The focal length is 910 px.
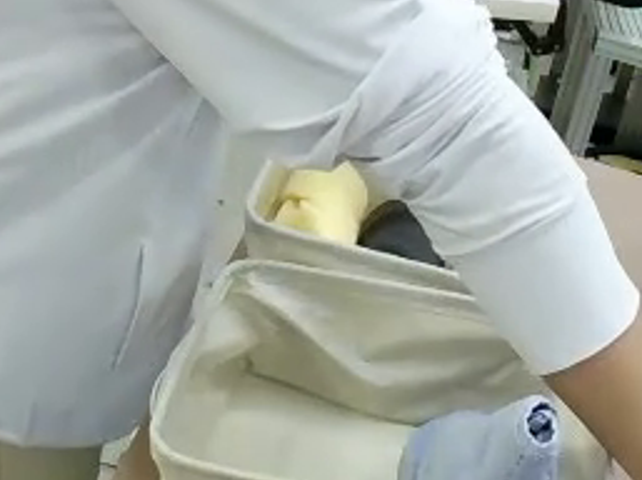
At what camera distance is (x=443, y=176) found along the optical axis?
0.47 meters

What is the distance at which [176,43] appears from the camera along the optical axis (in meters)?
0.46

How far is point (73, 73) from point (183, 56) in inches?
4.01

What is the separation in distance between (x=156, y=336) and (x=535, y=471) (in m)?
0.35

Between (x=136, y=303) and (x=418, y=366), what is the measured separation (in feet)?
0.73

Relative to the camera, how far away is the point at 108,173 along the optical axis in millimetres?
589

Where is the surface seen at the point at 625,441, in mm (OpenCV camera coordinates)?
(174, 110, 485)

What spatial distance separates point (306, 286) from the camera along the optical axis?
2.228 feet

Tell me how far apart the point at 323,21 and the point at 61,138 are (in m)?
0.20

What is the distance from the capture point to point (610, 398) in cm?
48.2

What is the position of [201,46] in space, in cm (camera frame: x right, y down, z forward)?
(-6.0, -10.0, 45.5)

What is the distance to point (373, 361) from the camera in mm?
695

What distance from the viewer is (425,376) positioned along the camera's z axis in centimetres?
69.8

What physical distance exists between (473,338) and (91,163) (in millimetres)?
310

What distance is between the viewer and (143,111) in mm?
570

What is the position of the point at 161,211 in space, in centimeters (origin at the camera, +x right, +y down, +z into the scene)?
(-11.4, -2.1, 64.2)

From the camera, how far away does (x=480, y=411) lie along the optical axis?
2.332 ft

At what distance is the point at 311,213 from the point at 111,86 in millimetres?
296
